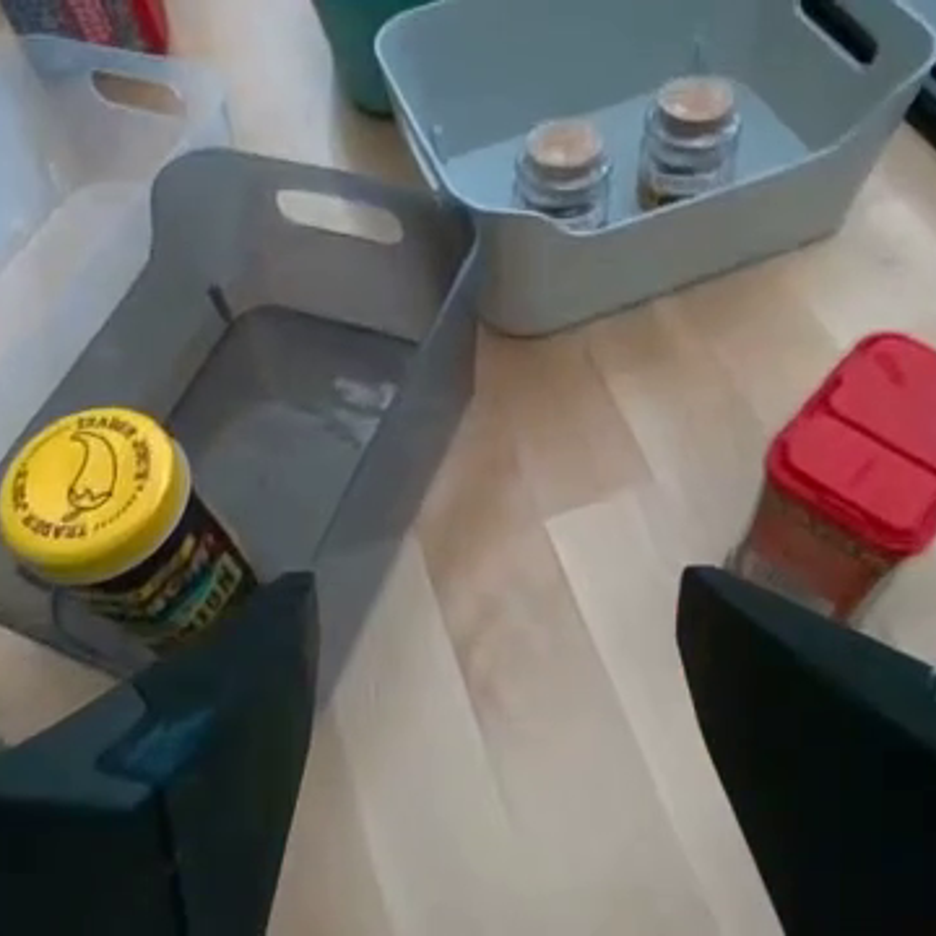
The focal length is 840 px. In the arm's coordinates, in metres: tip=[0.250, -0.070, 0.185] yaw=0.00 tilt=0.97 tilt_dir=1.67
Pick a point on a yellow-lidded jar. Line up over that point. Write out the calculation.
Yellow-lidded jar: at (100, 495)
Going straight down, the gripper lands at: (537, 865)
Error right in the image: about -0.105 m
Error up in the image: about 0.071 m
Image right, in the arm's axes = (cos(yaw), sin(yaw)) = (cos(0.00), sin(0.00)) = (1.000, 0.000)
Image up, in the arm's axes = (-sin(yaw), cos(yaw)) = (0.000, 1.000)
Move = error right * image right + error up * image up = -0.105 * (1.000, 0.000) + 0.071 * (0.000, 1.000) = (-0.105, 0.071) m
New position = tip + move = (0.250, -0.070) + (-0.105, 0.071) = (0.145, 0.001) m
Distance to move = sqrt((-0.105)^2 + 0.071^2) = 0.127 m
Lined up before moving (within 0.02 m)? 0.127 >= 0.02, so no
